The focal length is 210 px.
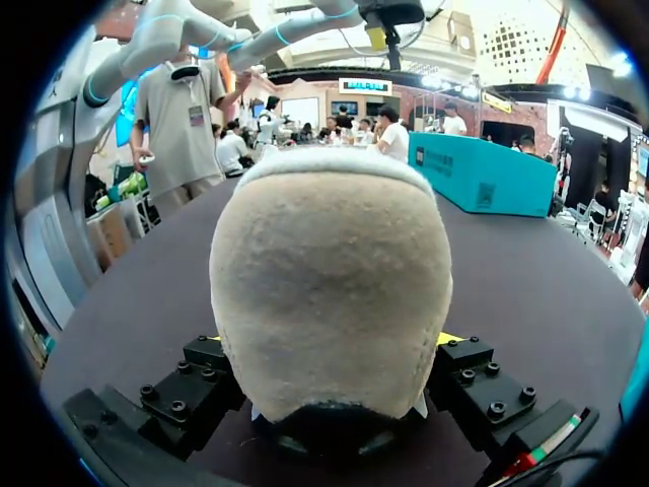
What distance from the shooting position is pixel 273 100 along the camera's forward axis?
2.41 meters

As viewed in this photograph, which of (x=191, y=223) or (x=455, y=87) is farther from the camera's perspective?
(x=455, y=87)

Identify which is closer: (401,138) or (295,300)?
(295,300)

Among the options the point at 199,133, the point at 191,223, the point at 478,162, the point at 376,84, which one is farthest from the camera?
the point at 376,84

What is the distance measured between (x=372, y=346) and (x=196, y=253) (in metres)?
0.28

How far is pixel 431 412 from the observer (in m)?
0.09

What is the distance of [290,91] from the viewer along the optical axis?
489.9cm

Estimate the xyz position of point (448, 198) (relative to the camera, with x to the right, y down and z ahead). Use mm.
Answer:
(234, -109, 405)

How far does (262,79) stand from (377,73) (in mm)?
3208

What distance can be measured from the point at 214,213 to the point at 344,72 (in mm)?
6634

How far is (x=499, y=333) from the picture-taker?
0.13m

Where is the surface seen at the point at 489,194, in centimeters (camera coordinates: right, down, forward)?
(28.4, -10.4, 32.2)

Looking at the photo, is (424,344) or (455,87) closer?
(424,344)

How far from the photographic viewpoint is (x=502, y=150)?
277 mm

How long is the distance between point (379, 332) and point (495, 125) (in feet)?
20.60

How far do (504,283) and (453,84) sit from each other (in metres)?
6.58

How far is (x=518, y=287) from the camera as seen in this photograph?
0.17 meters

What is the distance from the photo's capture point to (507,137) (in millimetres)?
3561

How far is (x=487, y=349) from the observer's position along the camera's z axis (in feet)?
0.21

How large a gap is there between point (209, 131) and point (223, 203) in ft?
2.14

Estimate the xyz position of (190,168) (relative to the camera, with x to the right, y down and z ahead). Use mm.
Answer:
(-646, -349, 713)

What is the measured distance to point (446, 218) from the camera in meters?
0.32

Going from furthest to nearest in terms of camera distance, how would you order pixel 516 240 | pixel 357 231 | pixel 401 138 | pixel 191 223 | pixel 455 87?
pixel 455 87
pixel 401 138
pixel 191 223
pixel 516 240
pixel 357 231
